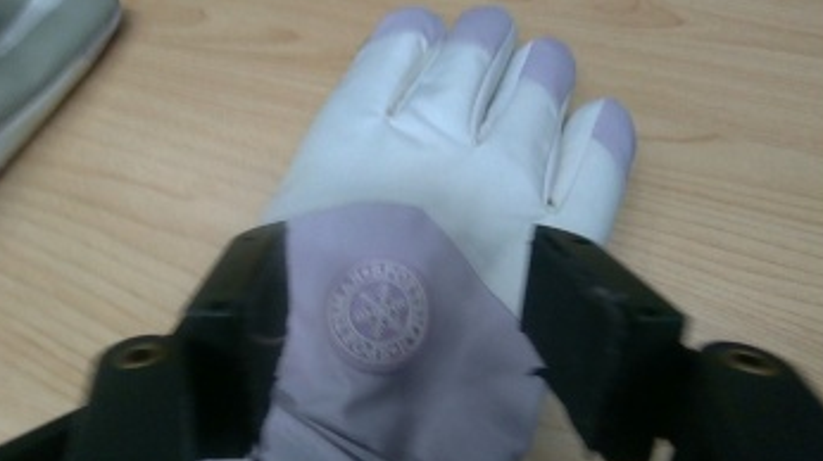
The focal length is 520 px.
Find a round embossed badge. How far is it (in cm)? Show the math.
Pixel: (377, 312)
Edges: (345, 351), (416, 273)
Apparent span = √((416 − 345)² + (351 − 273)²) = 105 px
Real span ≈ 2.6 cm
Depth = focal length × real span / apparent span = 520 × 2.6 / 105 = 12.9 cm
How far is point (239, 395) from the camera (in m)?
0.07
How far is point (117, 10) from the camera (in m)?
0.24
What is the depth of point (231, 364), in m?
0.07
